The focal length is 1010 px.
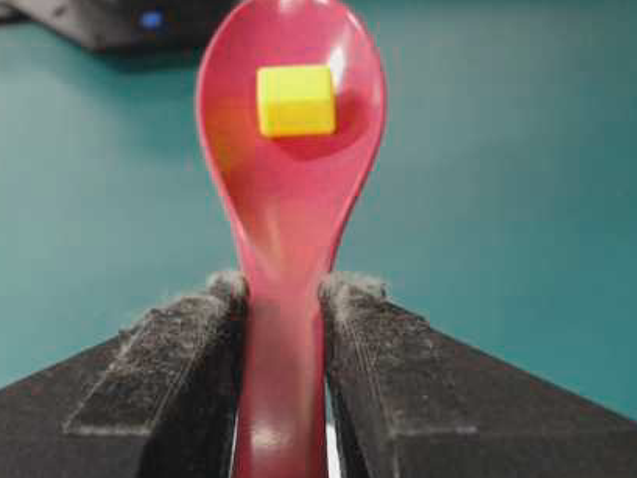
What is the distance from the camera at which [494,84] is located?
65.5 centimetres

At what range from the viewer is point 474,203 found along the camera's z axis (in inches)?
23.37

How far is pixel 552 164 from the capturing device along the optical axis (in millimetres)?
612

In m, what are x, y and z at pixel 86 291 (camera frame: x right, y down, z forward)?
(-0.128, 0.029, 0.557)

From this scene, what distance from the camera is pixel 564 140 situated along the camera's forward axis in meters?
0.62

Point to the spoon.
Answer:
(285,186)

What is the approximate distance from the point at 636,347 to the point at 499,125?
0.566 ft

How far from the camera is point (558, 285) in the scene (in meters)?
0.56

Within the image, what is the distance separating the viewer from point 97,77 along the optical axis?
0.67 metres

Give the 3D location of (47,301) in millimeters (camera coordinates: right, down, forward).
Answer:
(-149, 34, 554)

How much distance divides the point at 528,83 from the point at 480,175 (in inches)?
3.44

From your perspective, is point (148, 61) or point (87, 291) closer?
point (87, 291)

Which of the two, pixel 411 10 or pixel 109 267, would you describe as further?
pixel 411 10

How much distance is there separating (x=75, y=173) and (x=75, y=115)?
0.163 ft

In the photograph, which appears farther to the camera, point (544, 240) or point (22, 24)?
point (22, 24)

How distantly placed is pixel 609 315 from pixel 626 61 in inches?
8.04

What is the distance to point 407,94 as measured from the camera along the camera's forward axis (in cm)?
65.2

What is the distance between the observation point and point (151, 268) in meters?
0.57
